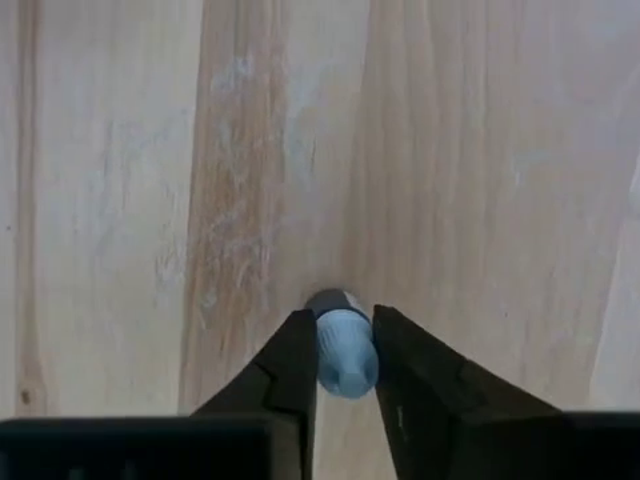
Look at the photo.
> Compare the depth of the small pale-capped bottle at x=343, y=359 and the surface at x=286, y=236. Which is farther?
The farther one is the surface at x=286, y=236.
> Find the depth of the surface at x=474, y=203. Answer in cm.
14 cm.
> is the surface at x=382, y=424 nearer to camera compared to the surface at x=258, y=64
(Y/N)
N.
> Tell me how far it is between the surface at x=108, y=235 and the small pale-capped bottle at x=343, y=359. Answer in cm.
It's about 8 cm.
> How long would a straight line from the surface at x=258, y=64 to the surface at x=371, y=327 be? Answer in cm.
Estimated: 8 cm.
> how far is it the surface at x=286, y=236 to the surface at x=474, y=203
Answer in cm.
My estimate is 6 cm.
